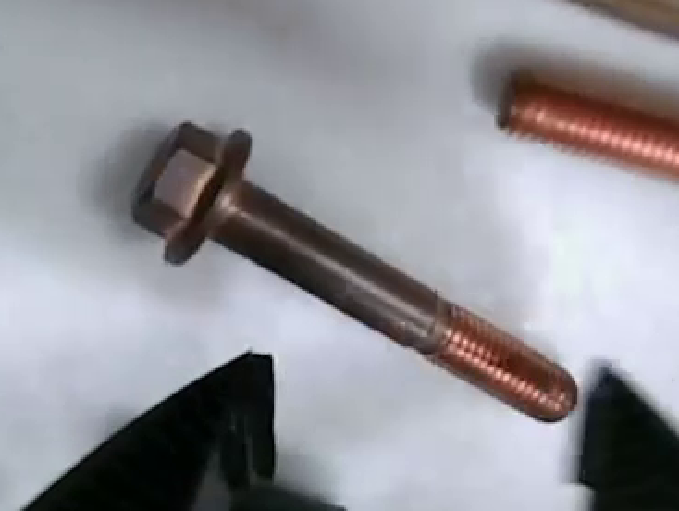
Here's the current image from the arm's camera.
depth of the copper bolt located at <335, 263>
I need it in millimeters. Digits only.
126

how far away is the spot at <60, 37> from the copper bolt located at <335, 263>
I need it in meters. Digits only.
0.052

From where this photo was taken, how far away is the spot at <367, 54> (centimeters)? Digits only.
12.3

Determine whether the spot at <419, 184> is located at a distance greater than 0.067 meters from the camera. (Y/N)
Y

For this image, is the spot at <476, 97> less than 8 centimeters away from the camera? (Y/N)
N

